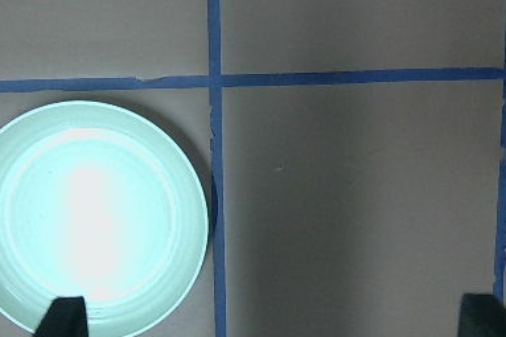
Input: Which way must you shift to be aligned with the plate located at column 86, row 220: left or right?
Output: Left
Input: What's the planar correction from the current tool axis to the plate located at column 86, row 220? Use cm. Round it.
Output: Left 13 cm and down 8 cm
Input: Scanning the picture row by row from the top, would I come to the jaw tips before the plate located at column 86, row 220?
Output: No
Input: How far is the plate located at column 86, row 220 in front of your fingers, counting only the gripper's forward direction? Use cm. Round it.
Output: About 33 cm
